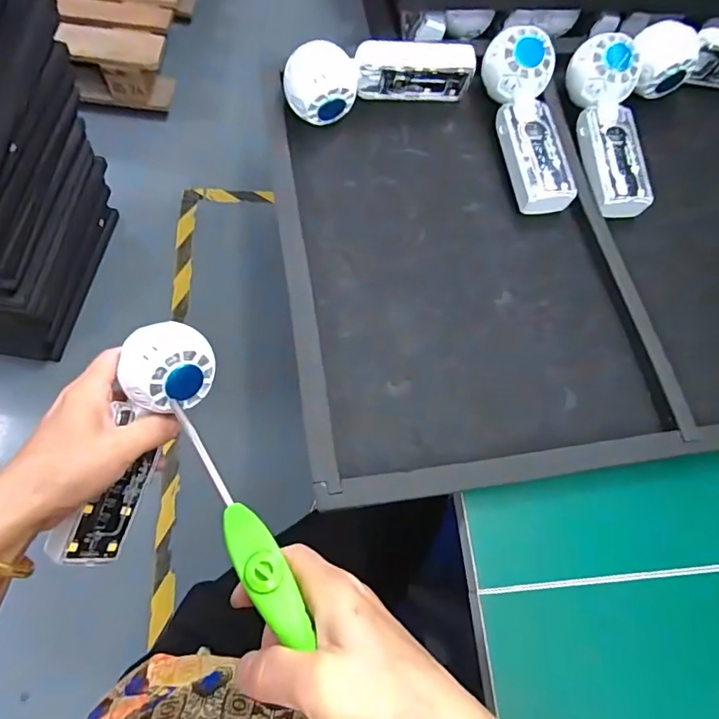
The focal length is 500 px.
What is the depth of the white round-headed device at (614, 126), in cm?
46.5
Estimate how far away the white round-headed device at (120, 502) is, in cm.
34.0
